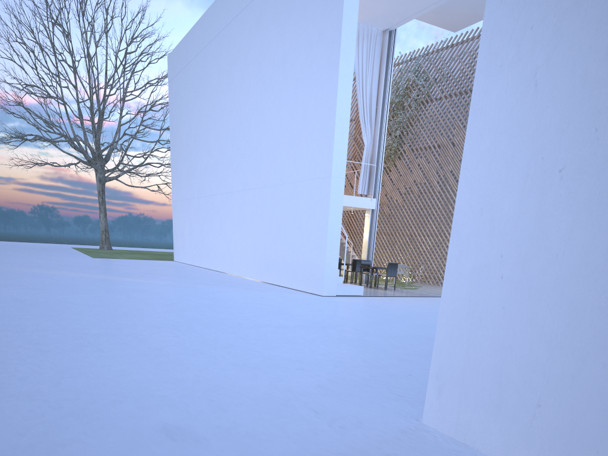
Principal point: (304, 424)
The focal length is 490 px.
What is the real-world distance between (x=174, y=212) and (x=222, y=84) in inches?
159

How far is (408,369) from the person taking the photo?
2758 millimetres

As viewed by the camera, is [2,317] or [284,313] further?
[284,313]

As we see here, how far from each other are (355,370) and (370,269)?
612 centimetres

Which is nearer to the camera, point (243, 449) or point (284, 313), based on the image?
point (243, 449)

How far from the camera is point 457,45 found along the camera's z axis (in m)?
8.51

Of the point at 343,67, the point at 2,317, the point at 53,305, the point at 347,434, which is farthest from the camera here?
the point at 343,67

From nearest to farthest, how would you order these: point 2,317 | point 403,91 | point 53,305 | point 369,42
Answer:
point 2,317, point 53,305, point 369,42, point 403,91

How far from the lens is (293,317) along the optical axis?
435 centimetres

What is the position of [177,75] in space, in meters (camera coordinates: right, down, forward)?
(-2.70, -7.47, 10.46)

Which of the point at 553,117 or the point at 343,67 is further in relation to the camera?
the point at 343,67

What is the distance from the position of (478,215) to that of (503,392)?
0.57 meters

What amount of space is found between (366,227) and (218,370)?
6.89 metres

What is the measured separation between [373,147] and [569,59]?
7672 millimetres

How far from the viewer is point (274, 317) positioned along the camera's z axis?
14.1 ft

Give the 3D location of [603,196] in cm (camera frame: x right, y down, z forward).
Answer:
(75, -57, 122)

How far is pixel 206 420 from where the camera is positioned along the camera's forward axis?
1793mm

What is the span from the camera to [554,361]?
139cm

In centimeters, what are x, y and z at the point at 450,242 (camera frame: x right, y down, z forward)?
(50, -62, 168)

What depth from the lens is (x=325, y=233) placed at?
19.8ft

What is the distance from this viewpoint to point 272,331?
11.9 ft

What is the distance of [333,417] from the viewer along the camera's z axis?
1.91m

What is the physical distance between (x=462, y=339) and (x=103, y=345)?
2103 mm
